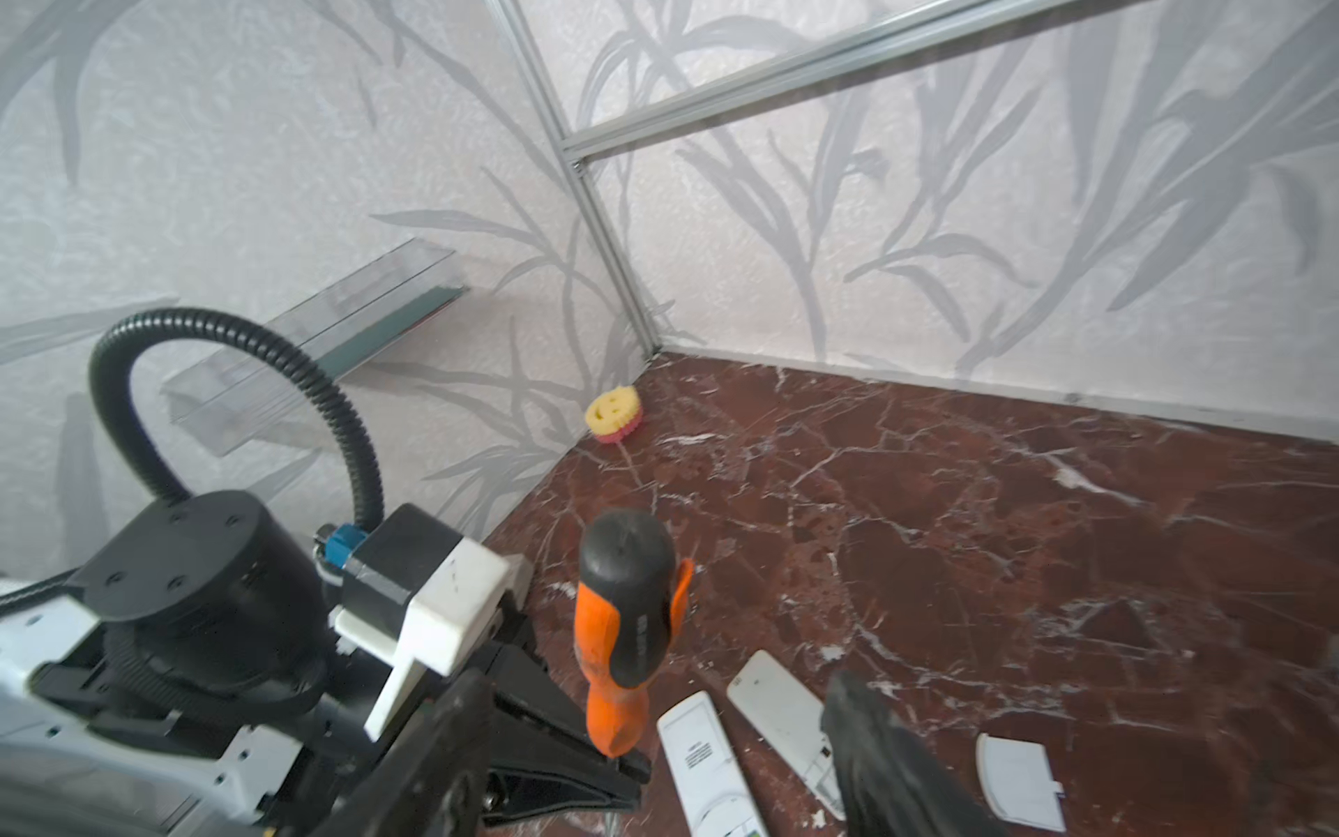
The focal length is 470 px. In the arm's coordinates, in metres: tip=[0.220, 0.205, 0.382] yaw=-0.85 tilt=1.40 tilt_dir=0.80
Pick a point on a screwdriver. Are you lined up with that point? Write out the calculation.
Screwdriver: at (634, 577)
Going straight down, the gripper lands: below the image
Offset right in the image ≈ -0.005 m
Offset up in the image ≈ 0.029 m
Image right, in the arm's axes = (cos(yaw), sin(yaw)) = (cos(-0.85), sin(-0.85)) = (0.660, -0.751)
Image up, in the arm's axes = (-sin(yaw), cos(yaw)) = (0.751, 0.660)
Move = offset right × image right + offset up × image up = -0.005 × (0.660, -0.751) + 0.029 × (0.751, 0.660) = (0.018, 0.023) m
Goal = tip + move = (0.220, 0.205) + (0.018, 0.023) = (0.238, 0.228) m
Length of the move = √(0.018² + 0.023²) = 0.029 m
Lined up (within 0.02 m)? 0.029 ≥ 0.02, so no
